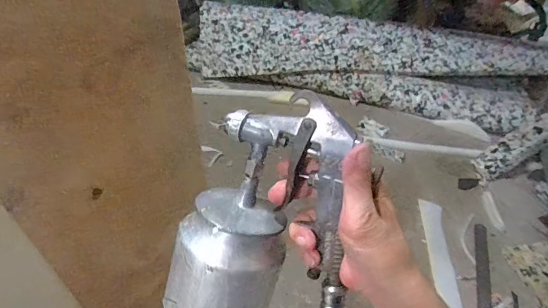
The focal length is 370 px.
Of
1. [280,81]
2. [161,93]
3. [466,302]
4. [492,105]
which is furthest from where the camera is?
[280,81]

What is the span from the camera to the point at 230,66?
1852mm

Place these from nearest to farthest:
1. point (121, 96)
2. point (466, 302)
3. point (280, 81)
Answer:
1. point (121, 96)
2. point (466, 302)
3. point (280, 81)

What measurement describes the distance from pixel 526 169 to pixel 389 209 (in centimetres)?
131.1

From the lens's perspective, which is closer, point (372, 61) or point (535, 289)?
point (535, 289)

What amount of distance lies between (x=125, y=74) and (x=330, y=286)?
0.947ft

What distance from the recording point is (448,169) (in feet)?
4.392

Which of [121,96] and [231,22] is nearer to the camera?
[121,96]

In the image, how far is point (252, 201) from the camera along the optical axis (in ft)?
1.108

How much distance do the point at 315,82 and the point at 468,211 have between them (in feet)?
2.943

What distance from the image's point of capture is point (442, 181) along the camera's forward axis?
1.306 meters

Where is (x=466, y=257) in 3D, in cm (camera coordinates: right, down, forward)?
(58.0, 31.2, 109.0)

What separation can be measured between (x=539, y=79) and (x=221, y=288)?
1765mm

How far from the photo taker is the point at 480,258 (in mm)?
1097

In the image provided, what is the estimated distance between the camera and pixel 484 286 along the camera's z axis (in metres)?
1.021

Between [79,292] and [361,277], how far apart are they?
326mm

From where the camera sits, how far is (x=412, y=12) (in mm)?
1838

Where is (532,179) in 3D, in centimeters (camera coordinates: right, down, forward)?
(90.4, 9.1, 128.0)

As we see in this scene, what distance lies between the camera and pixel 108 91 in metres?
0.380

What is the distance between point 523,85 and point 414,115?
45.2cm

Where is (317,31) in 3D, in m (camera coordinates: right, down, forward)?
(0.206, -0.565, 1.791)

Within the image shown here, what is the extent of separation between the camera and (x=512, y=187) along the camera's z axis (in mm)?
1288

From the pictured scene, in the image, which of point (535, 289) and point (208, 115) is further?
point (208, 115)
